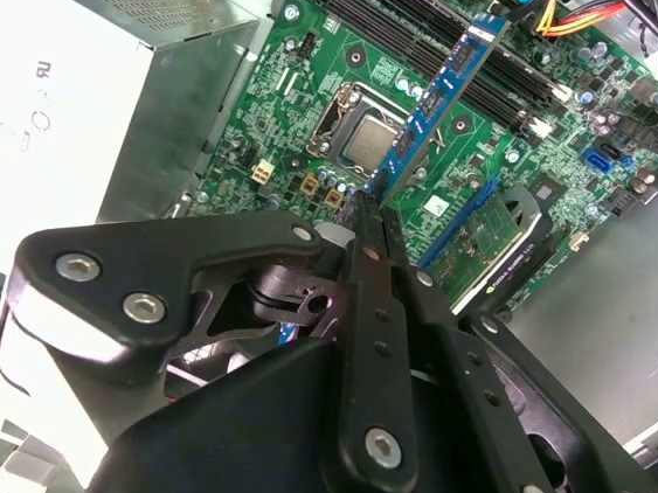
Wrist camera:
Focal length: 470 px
Is the surface at [143, 35] farther from the camera than the surface at [468, 209]?
Answer:
no
Let me know the depth of the surface at [4, 275].
Answer:
18.7 centimeters
Compared with the surface at [257, 377], is the surface at [639, 105] closer to the camera?
Answer:
no
Now determine: the surface at [436, 151] or the surface at [0, 42], which is farther from the camera?
Answer:
the surface at [436, 151]
